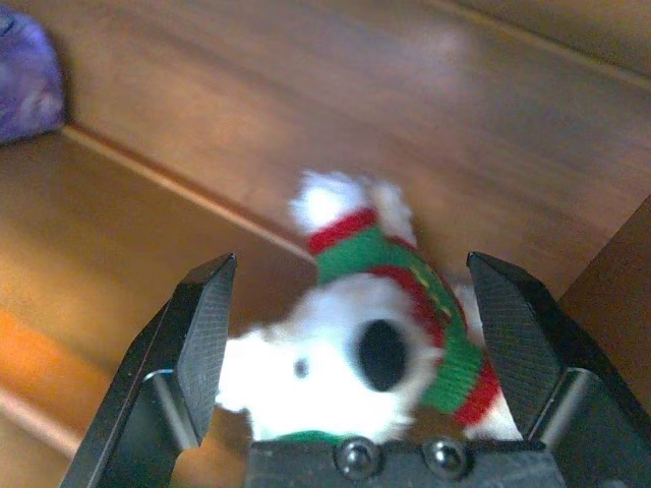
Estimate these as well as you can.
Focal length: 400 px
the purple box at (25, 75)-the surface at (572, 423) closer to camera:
The surface at (572, 423)
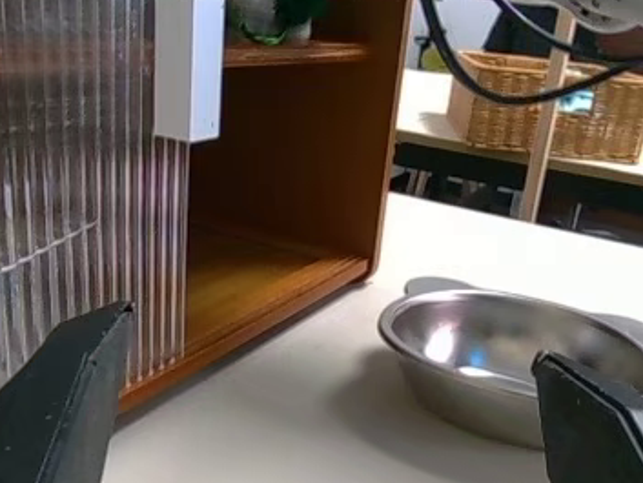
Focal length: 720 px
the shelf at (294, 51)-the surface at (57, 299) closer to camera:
The surface at (57, 299)
